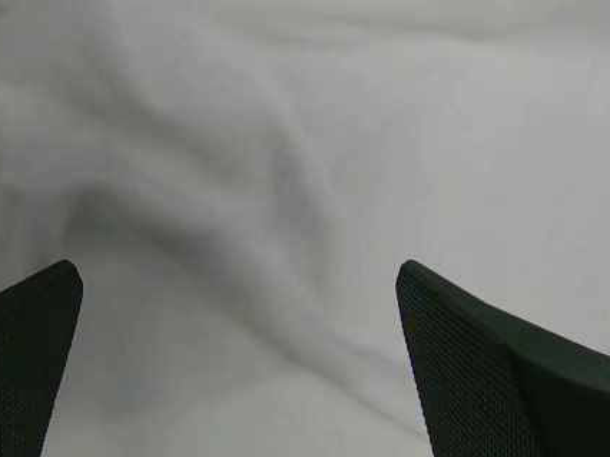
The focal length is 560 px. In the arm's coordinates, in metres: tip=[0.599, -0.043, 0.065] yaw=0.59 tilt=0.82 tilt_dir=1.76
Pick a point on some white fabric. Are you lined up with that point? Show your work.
White fabric: pixel (241, 80)
Where the gripper would land if it went straight down: (191, 242)
Gap right in the image ≈ 0.017 m
Gap up in the image ≈ 0.052 m
Image right, in the arm's axes = (cos(yaw), sin(yaw)) = (cos(0.59), sin(0.59)) = (0.831, 0.556)
Image up, in the arm's axes = (-sin(yaw), cos(yaw)) = (-0.556, 0.831)
Move = gap right · image right + gap up · image up = 0.017 · (0.831, 0.556) + 0.052 · (-0.556, 0.831) = (-0.015, 0.053) m
Target = tip + move = (0.599, -0.043) + (-0.015, 0.053) = (0.584, 0.010) m
Distance to move = √((-0.015)² + 0.053²) = 0.055 m
Lined up (within 0.02 m)? 0.055 ≥ 0.02, so no
